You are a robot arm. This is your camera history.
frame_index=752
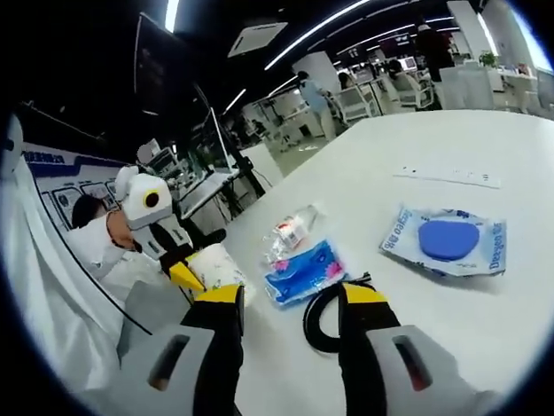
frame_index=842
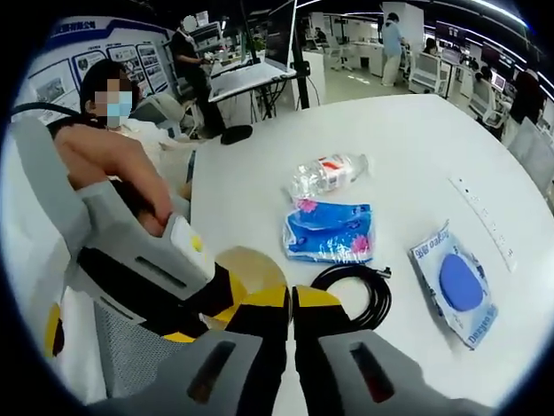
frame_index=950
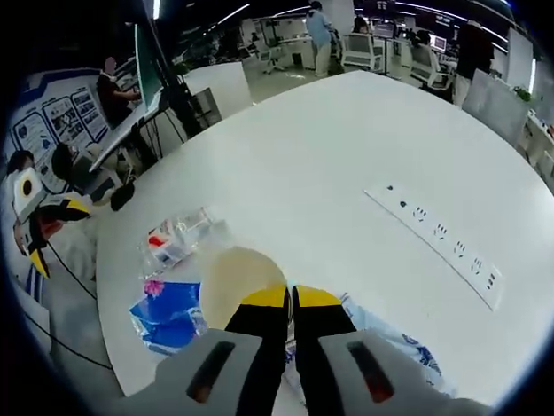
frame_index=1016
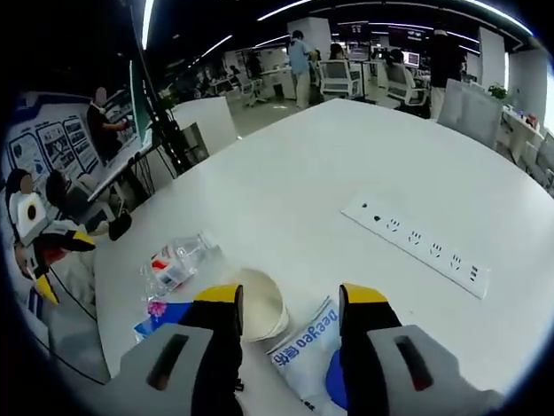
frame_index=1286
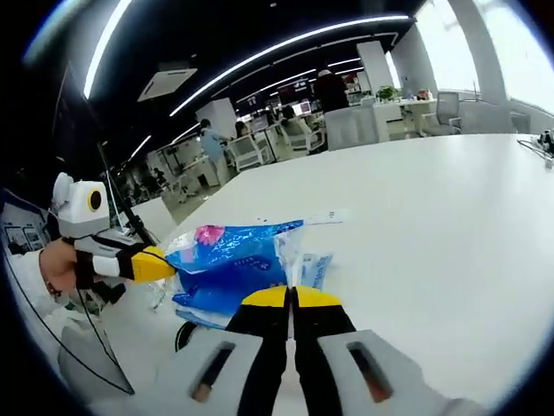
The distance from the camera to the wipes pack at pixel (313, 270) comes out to 1.0 ft.
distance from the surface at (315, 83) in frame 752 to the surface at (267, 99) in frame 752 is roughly 7.3 ft
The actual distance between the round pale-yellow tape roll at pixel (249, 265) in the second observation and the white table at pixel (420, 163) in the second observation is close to 1.4 ft.
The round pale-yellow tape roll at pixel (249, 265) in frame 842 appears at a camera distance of 0.4 ft.
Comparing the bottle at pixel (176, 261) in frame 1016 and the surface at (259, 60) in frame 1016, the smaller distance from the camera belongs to the bottle at pixel (176, 261) in frame 1016.
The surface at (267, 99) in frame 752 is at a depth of 15.7 ft.
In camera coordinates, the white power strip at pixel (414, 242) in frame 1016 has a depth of 0.7 ft.
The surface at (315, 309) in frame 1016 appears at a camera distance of 0.7 ft.
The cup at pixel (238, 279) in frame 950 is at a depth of 0.4 ft.
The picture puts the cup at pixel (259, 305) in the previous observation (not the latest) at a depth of 0.5 ft.
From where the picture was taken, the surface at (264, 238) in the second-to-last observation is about 1.0 ft away.
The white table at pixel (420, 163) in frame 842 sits 1.1 ft from the camera.
